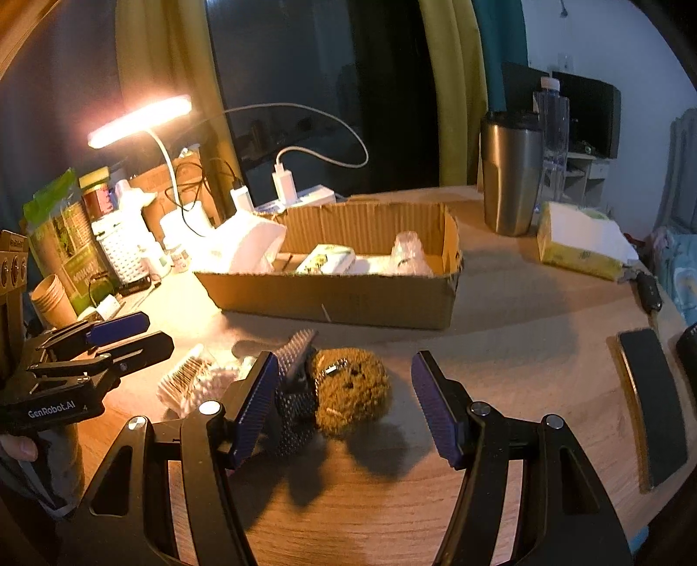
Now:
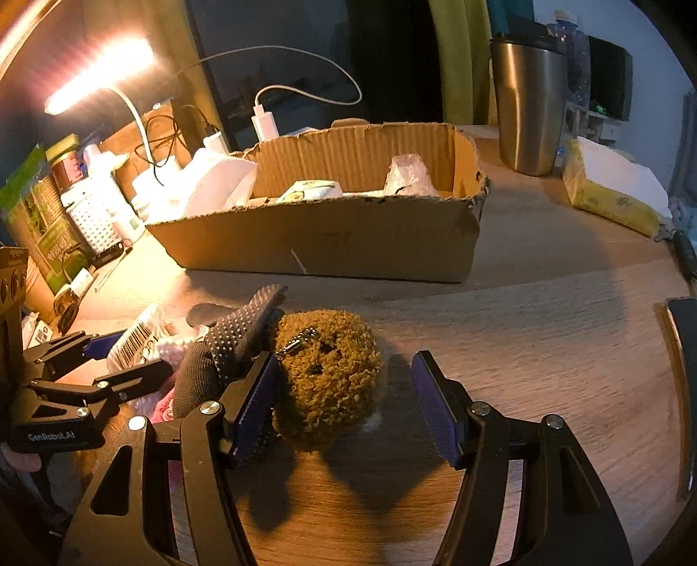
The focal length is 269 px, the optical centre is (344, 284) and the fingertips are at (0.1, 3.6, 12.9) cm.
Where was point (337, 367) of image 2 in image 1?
[363, 384]
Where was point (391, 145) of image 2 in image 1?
[395, 219]
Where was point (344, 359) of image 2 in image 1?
[367, 379]
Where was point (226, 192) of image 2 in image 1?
[262, 250]
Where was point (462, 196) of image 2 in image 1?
[445, 269]
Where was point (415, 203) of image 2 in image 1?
[412, 280]
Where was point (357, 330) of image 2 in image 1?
[374, 362]
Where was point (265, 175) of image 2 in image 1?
[290, 234]
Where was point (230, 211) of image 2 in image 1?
[278, 274]
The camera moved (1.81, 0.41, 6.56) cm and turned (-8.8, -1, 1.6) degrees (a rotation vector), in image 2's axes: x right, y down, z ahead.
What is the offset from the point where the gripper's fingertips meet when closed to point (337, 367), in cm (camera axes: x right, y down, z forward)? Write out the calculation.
Match in image 1: (363, 384)
Lens distortion: small
Corrected for the turn = (363, 384) rotated by (8.8, 1, -1.6) degrees = (369, 339)
Shift in x = 369 - 337 = 32 px
Pixels from centre = 369 - 344 = 25 px
Depth = (focal length * move right - pixels from centre * move ahead) / shift = (269 * 1.81 - 25 * 6.56) / 32 = (486.89 - 164) / 32 = 322.89 / 32 = 10.1 cm
Right of the camera = (x - centre x) * depth / focal length = (337 - 344) * 10.1 / 269 = -0.3 cm
Down from the camera = (y - centre y) * depth / focal length = (367 - 284) * 10.1 / 269 = 3.1 cm
From the fingertips = (right, down, depth) - fingertips = (-0.3, 3.1, 10.1) - (0.1, 3.6, 12.9) = (-0.4, -0.5, -2.8) cm
Is that point where the fingertips would close? maybe
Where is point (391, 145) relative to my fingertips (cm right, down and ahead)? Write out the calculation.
Match in image 1: (395, 219)
Lens distortion: too large to triangulate
Estimated depth ≈ 21.1 cm
Right of the camera ≈ 4.1 cm
Down from the camera ≈ -12.2 cm
From the fingertips = (right, down, depth) - fingertips = (4.1, -12.2, 21.1) - (0.1, 3.6, 12.9) = (4.0, -15.8, 8.2) cm
Is that point where the fingertips would close? no
